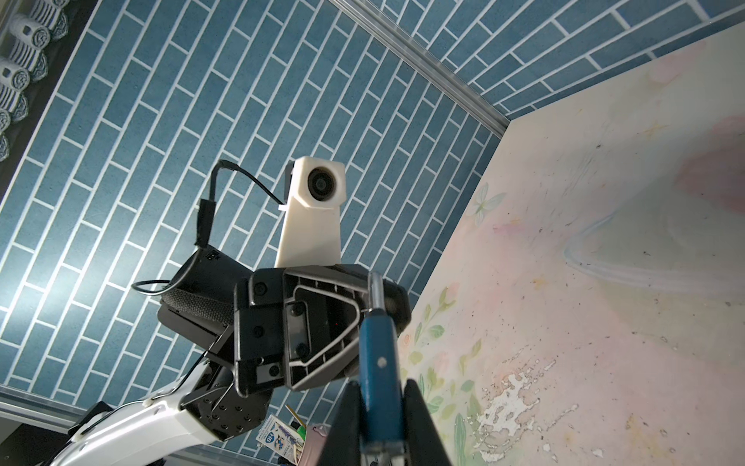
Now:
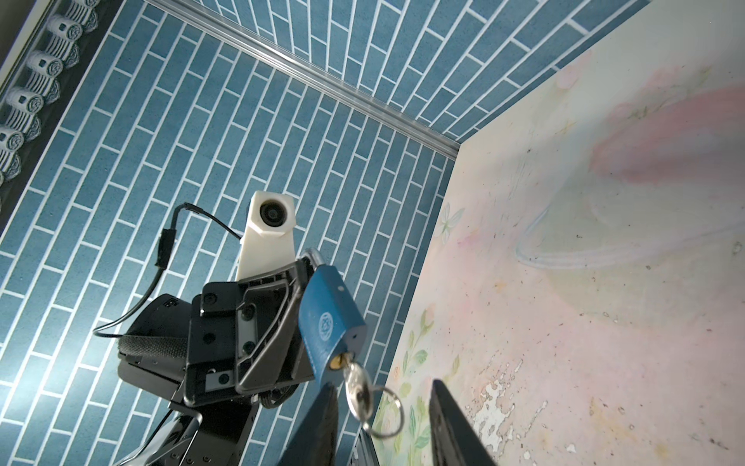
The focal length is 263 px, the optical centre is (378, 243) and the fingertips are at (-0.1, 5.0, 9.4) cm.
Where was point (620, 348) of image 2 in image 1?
[675, 375]
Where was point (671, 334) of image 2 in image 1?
[740, 375]
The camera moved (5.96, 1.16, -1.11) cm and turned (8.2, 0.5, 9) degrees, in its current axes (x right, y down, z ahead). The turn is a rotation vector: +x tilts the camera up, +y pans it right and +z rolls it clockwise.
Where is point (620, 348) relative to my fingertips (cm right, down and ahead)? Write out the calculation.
In image 1: (675, 375)
Lens distortion: small
With the camera's turn undone = (675, 375) rotated by (-8.2, -0.5, -9) degrees = (712, 371)
Disparity in x = 712 - 620 = 92 px
Pixels from centre = 712 - 378 = 334 px
Depth = (focal length * move right - pixels from centre * move ahead) / disparity = (263 * 5.96 - 334 * (-1.11)) / 92 = (1567.48 - (-370.74)) / 92 = 1938.22 / 92 = 21.1 cm
Right of the camera ≈ 19.4 cm
Down from the camera ≈ 7.8 cm
Offset = (right, down, depth) - fingertips = (19.4, 7.8, 21.1) - (-0.1, 5.0, 9.4) = (19.5, 2.8, 11.7) cm
Between the fingers? no
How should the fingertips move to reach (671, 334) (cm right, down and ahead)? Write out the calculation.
In image 1: (740, 375)
Lens distortion: small
With the camera's turn undone = (740, 375) rotated by (-8.2, -0.5, -9) degrees = (778, 360)
Disparity in x = 778 - 671 = 107 px
Pixels from centre = 778 - 378 = 400 px
Depth = (focal length * move right - pixels from centre * move ahead) / disparity = (263 * 5.96 - 400 * (-1.11)) / 107 = (1567.48 - (-444)) / 107 = 2011.48 / 107 = 18.8 cm
Right of the camera ≈ 21.0 cm
Down from the camera ≈ 6.0 cm
Offset = (right, down, depth) - fingertips = (21.0, 6.0, 18.8) - (-0.1, 5.0, 9.4) = (21.1, 1.0, 9.4) cm
Between the fingers? no
